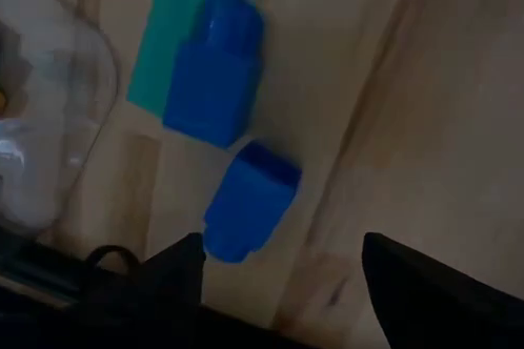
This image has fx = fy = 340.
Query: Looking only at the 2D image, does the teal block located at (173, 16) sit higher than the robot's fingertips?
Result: yes
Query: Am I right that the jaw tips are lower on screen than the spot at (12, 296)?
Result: no
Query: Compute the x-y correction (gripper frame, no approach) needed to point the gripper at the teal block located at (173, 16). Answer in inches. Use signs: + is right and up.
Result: (-1.9, 3.0)
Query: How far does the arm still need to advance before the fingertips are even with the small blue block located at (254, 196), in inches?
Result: 1.9
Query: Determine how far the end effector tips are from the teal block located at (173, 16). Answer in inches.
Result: 4.5
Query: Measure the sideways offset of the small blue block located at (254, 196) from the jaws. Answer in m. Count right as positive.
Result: -0.012
